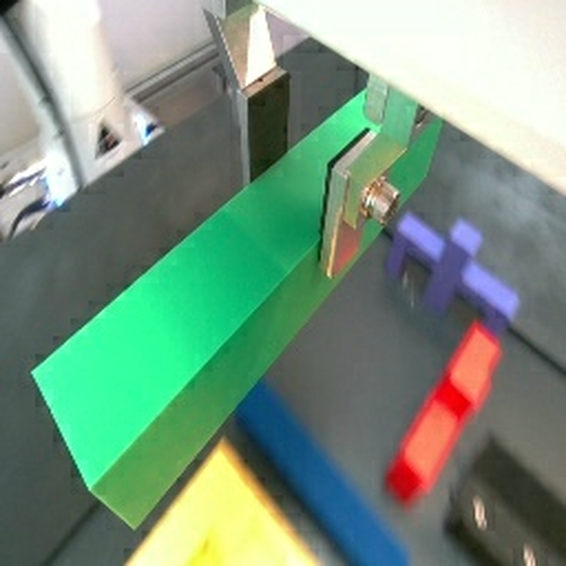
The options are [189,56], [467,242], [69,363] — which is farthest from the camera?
[189,56]

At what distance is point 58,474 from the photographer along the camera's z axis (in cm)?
33.6

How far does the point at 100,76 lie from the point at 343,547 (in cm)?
48.4

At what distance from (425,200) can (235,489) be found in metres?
0.402

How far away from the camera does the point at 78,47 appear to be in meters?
0.392

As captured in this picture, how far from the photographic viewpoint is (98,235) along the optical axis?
13.98 inches

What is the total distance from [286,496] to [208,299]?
0.946 ft

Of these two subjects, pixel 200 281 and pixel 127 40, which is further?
pixel 127 40

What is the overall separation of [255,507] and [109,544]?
0.515ft

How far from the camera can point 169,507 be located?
0.358 metres

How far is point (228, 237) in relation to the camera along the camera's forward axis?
0.486 ft

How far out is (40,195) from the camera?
0.511m

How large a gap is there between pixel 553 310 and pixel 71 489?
0.585 metres

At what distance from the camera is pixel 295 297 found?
6.11 inches

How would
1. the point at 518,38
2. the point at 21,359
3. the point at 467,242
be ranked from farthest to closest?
the point at 467,242
the point at 21,359
the point at 518,38

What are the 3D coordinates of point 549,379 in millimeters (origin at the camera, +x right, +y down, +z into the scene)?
(345, 89, 434)

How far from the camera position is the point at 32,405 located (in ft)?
1.062

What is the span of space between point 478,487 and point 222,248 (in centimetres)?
37.0

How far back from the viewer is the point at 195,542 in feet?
0.974

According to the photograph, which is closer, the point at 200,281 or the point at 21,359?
the point at 200,281

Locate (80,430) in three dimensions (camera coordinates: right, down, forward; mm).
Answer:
(-61, 34, 107)

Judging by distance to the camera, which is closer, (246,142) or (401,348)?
(246,142)

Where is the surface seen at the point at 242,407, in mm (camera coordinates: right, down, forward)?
(-37, 100, 378)
